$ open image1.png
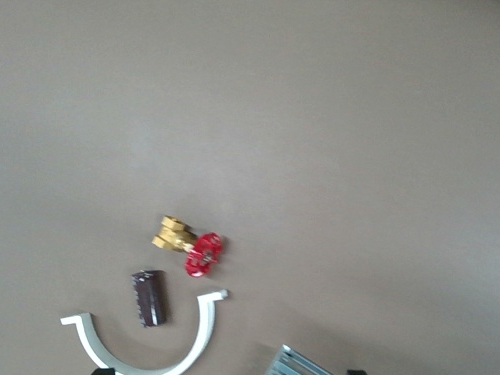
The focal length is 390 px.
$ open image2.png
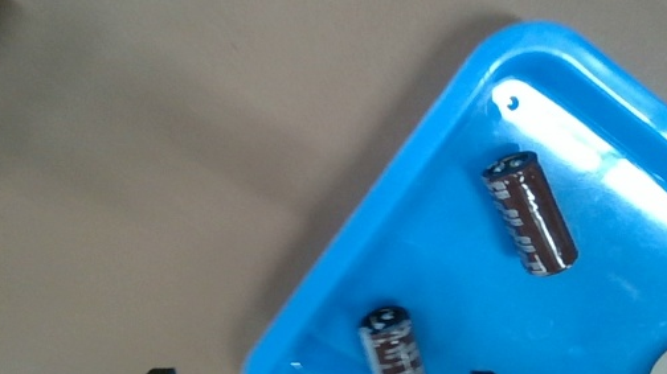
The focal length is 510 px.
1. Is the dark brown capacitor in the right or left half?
right
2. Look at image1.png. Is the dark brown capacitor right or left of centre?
left
